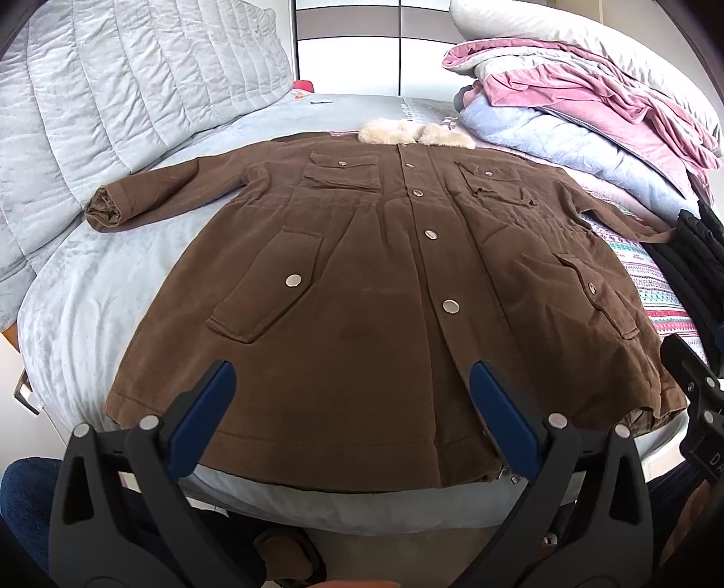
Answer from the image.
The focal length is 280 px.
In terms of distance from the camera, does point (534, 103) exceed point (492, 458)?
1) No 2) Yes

2

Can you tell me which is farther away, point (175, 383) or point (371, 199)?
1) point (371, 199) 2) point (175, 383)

1

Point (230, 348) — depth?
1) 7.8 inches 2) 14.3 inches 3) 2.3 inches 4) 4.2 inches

1

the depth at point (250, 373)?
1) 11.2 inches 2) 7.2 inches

2

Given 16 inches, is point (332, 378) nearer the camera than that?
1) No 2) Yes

2

